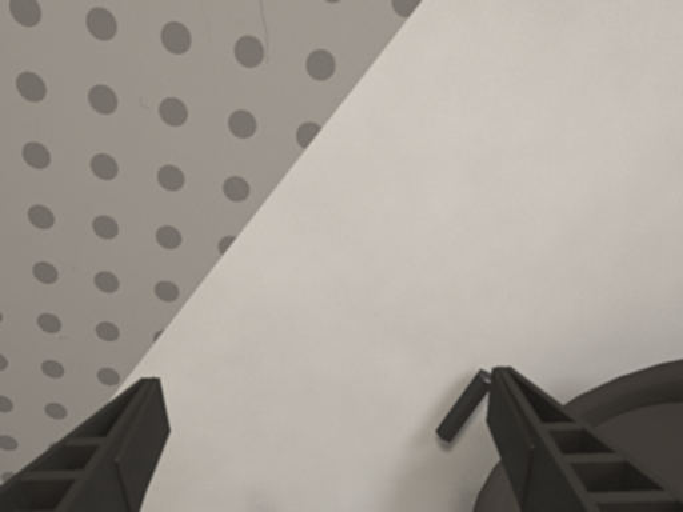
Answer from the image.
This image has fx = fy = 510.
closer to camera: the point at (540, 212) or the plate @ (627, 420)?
point at (540, 212)
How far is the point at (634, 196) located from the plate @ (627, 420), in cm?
9.0
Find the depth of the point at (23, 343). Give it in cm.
18.7
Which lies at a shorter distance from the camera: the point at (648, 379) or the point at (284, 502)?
point at (648, 379)
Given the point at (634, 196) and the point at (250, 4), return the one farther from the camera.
point at (634, 196)
